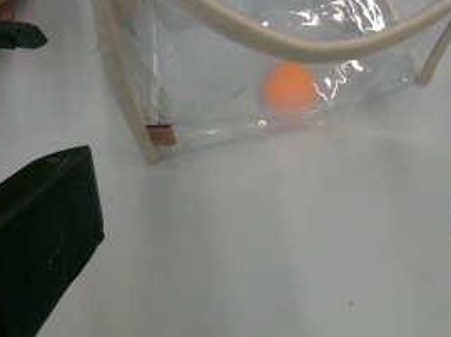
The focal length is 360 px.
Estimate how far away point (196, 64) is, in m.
0.326
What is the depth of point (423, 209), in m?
0.286
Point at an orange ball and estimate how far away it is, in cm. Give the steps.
Position in the image: (289, 87)
Edge pixels: (263, 85), (313, 85)
Apparent span = 313 - 263 = 50 px
Actual span: about 4.3 cm
Distance from the camera = focal length * actual span / apparent span = 360 * 4.3 / 50 = 31.0 cm
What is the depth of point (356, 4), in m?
0.328
